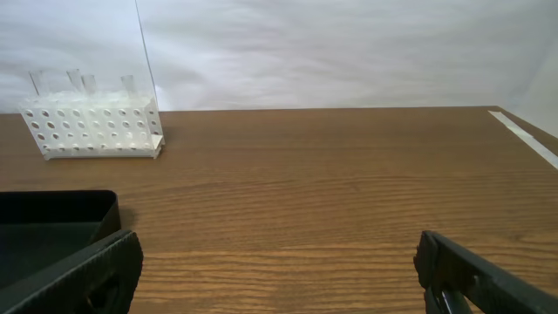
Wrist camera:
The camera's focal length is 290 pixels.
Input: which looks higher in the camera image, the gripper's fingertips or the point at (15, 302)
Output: the gripper's fingertips
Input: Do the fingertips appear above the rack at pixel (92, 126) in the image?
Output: no
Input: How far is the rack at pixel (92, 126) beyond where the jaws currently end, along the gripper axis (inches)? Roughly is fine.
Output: 11 inches
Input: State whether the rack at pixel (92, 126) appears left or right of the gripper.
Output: left
